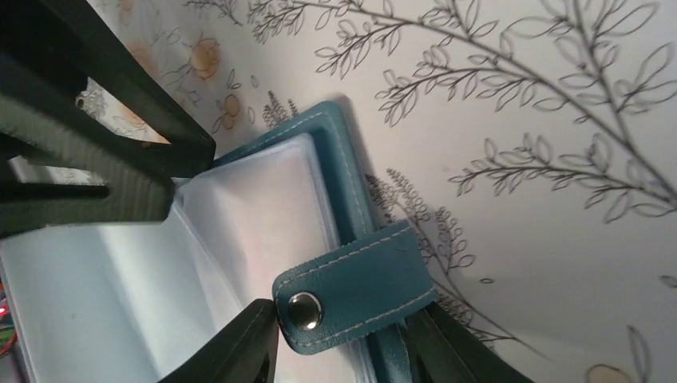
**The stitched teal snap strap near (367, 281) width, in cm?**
2.2 cm

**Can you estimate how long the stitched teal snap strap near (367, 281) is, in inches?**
1.6 in

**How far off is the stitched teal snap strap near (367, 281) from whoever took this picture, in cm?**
8.4 cm

